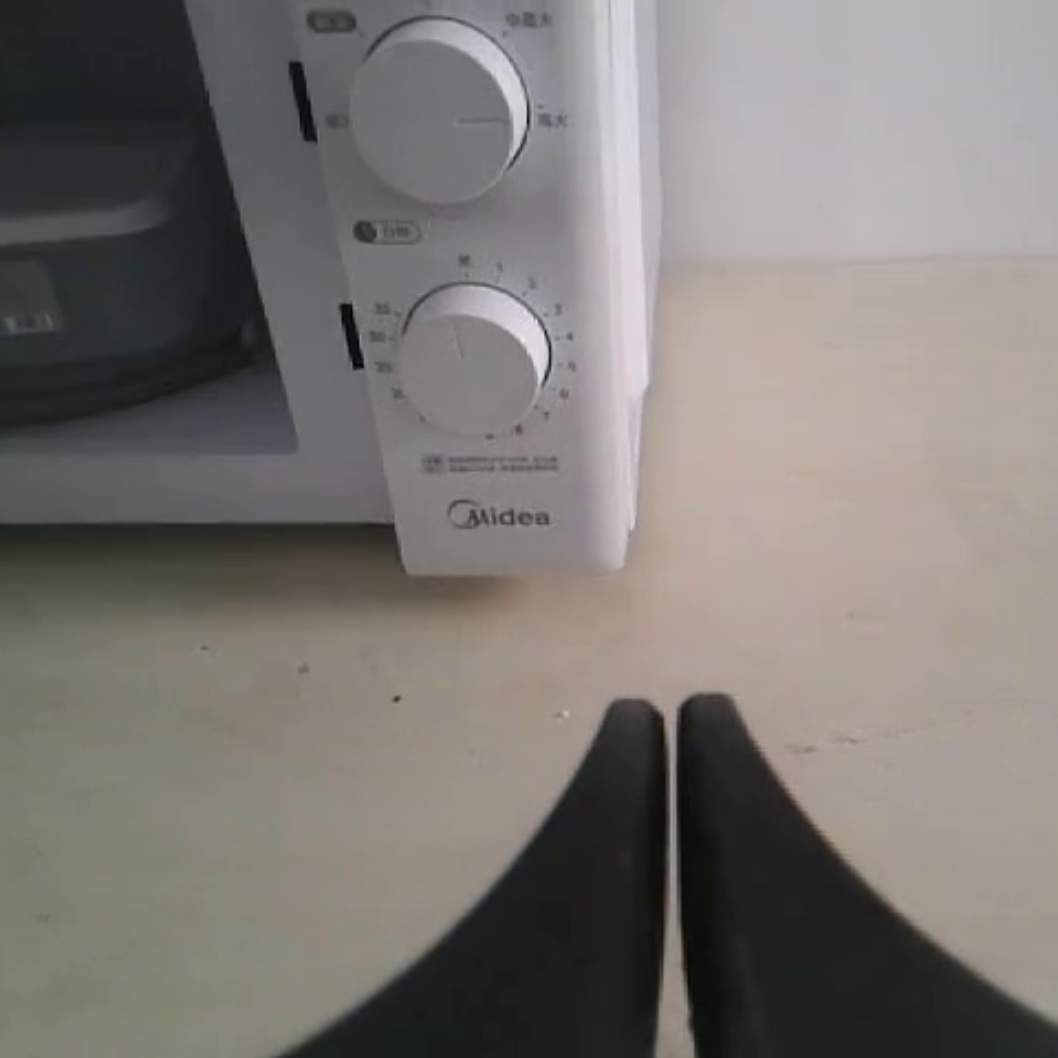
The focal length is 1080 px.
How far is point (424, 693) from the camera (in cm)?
36.9
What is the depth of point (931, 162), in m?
0.625
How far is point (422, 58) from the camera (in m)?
0.278
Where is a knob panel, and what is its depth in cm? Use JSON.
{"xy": [472, 355], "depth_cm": 32.7}
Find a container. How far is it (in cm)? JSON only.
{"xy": [84, 243], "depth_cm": 41.7}
